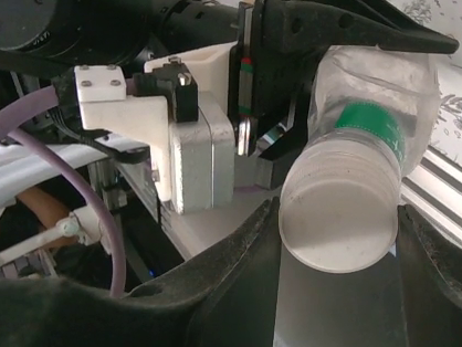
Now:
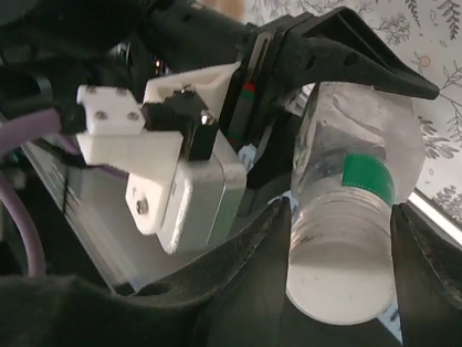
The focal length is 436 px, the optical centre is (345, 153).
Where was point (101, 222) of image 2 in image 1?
[190, 229]
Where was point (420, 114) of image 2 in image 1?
[452, 92]
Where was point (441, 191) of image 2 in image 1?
out of view
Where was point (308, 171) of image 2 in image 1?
moved
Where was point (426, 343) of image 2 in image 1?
on the gripper
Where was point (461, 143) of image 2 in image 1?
out of view
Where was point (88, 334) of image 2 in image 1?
on the gripper
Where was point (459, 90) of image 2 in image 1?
out of view
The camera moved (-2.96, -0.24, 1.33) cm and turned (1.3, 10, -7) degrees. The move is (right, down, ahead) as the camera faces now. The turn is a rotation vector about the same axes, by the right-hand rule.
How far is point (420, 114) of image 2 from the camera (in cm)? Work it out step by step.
Match in image 1: (452, 92)
Lens distortion: small
With the camera's turn undone = (452, 92) rotated by (-1.3, -10, 7) degrees = (380, 112)
Disparity in x = 380 − 420 = -40 px
Pixels from centre = 380 − 345 = 35 px
Depth = (focal length × move right − pixels from centre × move ahead) ÷ disparity = (436 × (-2.96) − 35 × 1.33) ÷ (-40) = (-1290.56 − 46.55) ÷ (-40) = -1337.11 ÷ (-40) = 33.4 cm
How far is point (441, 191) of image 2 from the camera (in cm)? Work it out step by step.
Match in image 1: out of view, so can't triangulate
Estimated depth ≈ 33.9 cm
